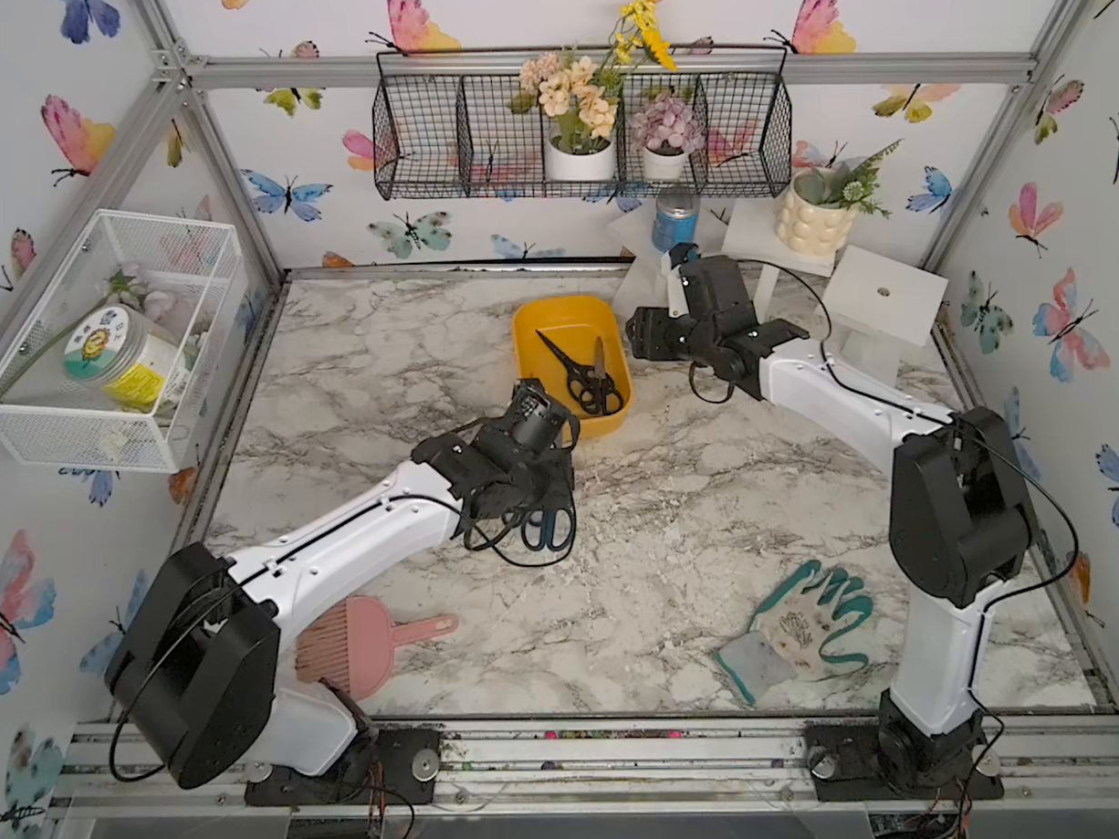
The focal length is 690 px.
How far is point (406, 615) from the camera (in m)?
0.866
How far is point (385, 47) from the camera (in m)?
0.954
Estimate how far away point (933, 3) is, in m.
0.898
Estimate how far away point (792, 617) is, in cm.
84.2
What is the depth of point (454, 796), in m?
0.735
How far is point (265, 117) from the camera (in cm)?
103.0
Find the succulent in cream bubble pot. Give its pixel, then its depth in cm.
(820, 207), 87.8 cm
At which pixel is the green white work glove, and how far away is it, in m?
(788, 636), 0.828 m
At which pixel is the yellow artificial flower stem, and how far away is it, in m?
(640, 28), 0.833 m
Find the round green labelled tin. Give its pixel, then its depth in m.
(113, 348), 0.645 m
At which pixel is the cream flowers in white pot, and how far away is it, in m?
(578, 101), 0.823 m
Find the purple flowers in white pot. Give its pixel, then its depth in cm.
(665, 130), 90.0 cm
